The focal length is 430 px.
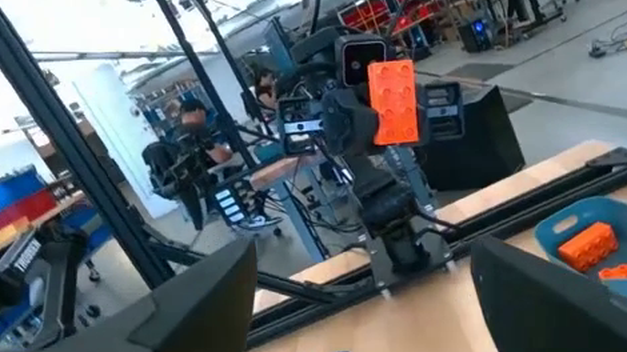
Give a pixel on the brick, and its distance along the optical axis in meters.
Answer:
(392,102), 0.364 meters

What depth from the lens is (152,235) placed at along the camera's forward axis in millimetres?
662

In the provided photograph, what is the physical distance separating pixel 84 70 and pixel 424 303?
4.89 meters

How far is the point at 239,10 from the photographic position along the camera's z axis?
15.805ft

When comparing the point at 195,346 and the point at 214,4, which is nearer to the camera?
the point at 195,346

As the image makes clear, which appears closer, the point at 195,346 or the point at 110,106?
the point at 195,346

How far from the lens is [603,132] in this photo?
8.398ft

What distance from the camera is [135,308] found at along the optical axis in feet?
0.22

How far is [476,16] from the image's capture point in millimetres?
5469

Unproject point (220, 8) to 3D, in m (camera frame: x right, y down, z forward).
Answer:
(-1.016, -1.844, 4.773)

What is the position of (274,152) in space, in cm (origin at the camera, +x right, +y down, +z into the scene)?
(-18.9, -11.4, 211.2)

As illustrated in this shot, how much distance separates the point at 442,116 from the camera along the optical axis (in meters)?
0.46

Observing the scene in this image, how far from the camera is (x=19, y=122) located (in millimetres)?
4420

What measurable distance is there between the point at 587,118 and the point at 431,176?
1.18 meters

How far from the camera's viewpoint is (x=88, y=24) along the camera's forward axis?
438.9 centimetres

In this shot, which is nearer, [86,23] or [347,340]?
[347,340]

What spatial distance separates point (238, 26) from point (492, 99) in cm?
329.3

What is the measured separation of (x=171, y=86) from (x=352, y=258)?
181.06 inches
